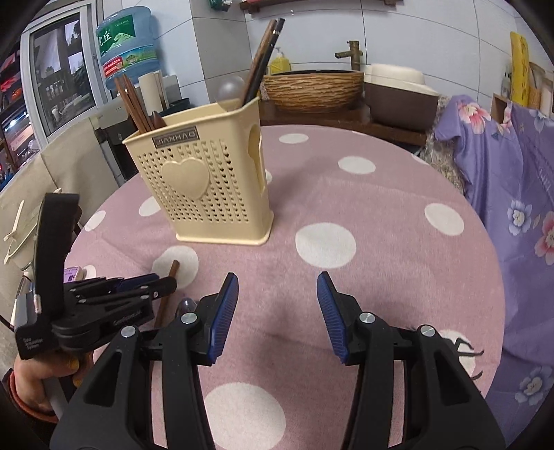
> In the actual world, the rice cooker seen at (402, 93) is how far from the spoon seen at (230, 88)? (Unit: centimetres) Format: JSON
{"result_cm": 47.1}
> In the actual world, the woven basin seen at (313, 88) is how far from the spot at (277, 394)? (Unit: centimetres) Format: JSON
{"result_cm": 70.6}
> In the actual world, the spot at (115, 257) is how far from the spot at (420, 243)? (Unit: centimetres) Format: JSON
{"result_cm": 43.7}
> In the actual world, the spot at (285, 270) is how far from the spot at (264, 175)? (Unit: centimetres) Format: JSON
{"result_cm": 10.6}
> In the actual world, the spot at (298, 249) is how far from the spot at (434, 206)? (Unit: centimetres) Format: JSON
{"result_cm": 22.1}
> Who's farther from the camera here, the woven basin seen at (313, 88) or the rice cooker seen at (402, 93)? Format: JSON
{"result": "woven basin"}
